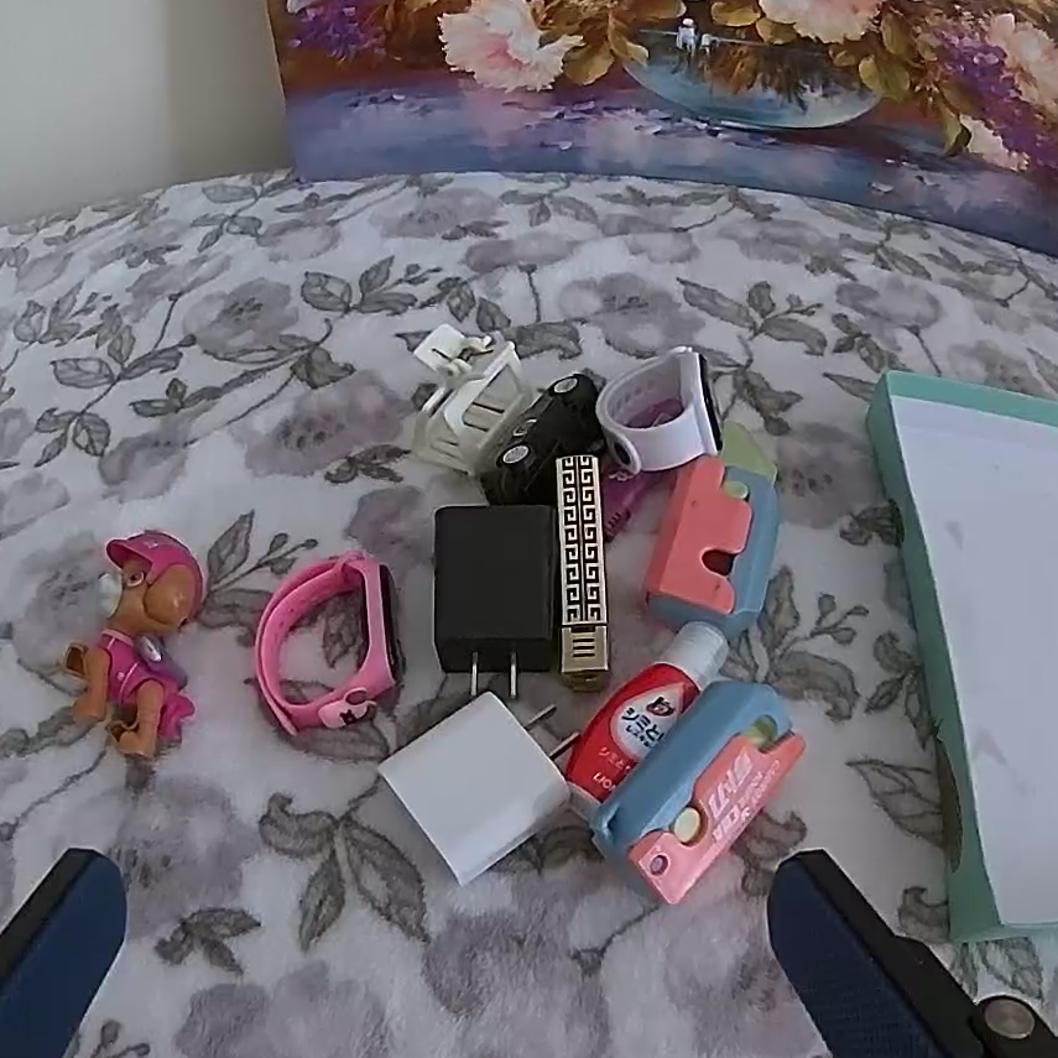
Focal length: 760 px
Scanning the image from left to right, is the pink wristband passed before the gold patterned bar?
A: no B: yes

B

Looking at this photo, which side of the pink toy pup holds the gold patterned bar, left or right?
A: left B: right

B

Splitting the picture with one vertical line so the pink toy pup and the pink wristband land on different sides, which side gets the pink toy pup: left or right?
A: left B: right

A

